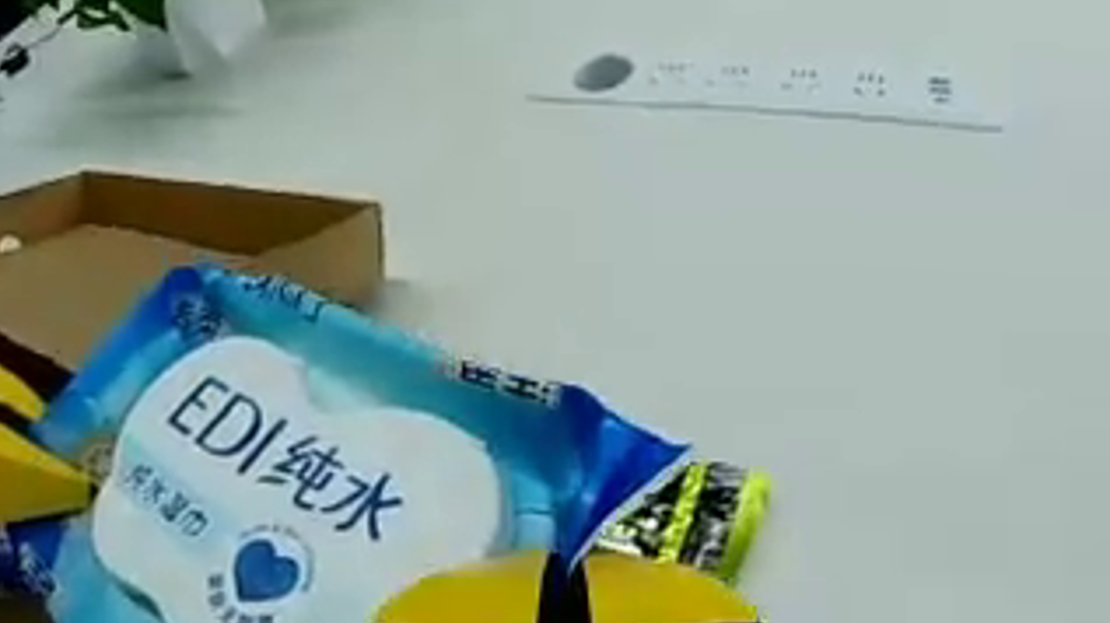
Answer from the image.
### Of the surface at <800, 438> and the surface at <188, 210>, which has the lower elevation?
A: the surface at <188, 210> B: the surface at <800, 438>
B

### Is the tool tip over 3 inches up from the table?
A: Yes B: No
A

